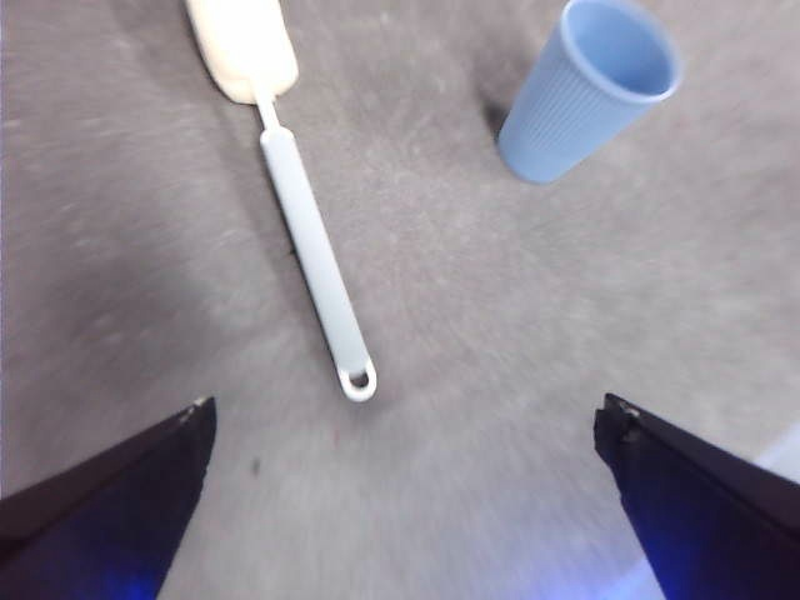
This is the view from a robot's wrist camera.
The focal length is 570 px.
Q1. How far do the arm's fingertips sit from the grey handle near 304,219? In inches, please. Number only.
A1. 8.4

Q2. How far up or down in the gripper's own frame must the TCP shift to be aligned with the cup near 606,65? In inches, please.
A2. 3.4 up

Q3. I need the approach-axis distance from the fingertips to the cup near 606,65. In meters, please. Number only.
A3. 0.308

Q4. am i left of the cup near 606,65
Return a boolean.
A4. True

